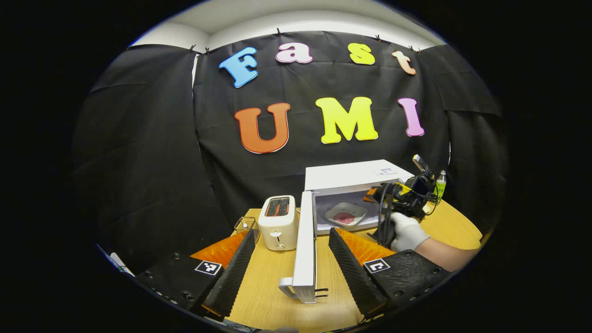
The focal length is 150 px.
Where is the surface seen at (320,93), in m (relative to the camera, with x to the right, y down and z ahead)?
(0.142, -0.471, 0.703)

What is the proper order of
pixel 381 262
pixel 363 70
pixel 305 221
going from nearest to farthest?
pixel 381 262 < pixel 305 221 < pixel 363 70

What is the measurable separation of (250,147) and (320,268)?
2.300ft

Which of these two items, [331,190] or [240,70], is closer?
[331,190]

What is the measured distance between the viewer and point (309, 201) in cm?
37.7

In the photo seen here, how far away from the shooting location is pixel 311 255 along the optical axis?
193 millimetres

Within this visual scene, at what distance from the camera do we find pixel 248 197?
2.696 feet

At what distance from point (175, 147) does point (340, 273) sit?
2.968 ft

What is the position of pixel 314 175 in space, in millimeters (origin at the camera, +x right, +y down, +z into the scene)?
(74, 30, 557)

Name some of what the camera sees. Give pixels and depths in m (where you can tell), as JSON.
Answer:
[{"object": "white toaster", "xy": [278, 222], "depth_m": 0.420}, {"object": "small wire basket", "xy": [245, 225]}]

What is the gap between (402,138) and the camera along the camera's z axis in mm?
707

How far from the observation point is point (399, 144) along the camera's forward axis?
718 mm

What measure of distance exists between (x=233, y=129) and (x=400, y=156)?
98.9 centimetres

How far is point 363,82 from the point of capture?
0.668 m

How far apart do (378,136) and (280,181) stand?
63.2 cm

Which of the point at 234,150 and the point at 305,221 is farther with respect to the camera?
the point at 234,150

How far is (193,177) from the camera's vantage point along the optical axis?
0.655m

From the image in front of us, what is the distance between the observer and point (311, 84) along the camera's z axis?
0.689 m
